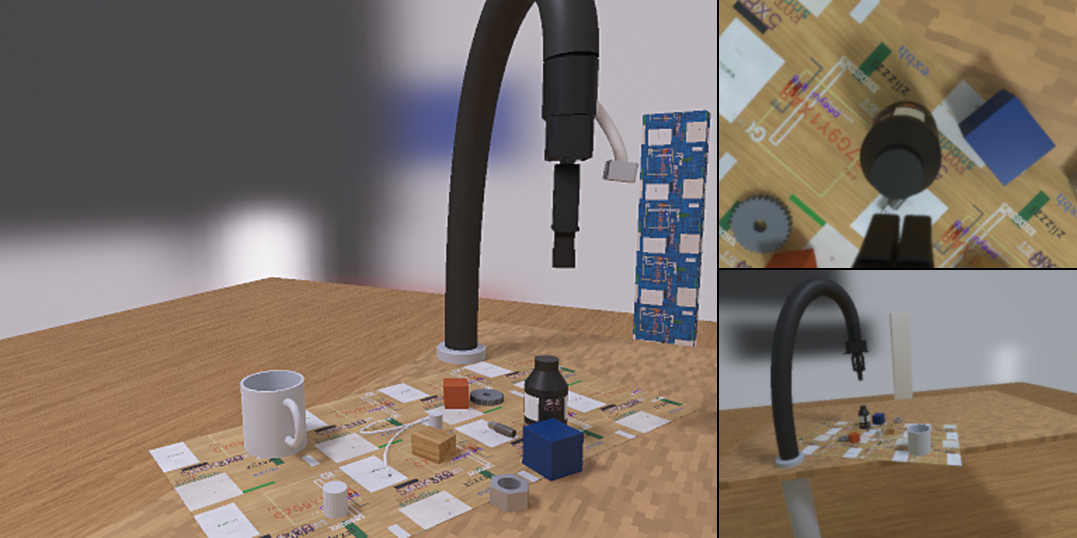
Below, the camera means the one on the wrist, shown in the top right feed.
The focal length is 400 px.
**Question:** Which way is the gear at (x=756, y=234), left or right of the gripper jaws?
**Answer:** Easy: left.

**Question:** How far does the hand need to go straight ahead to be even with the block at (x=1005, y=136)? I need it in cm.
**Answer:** 18.2cm or so.

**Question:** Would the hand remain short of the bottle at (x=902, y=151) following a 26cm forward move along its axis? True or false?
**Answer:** false

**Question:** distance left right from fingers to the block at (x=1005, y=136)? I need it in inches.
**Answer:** 2.4in right or so.

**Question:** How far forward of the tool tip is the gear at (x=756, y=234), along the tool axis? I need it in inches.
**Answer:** Close to 8.5in.

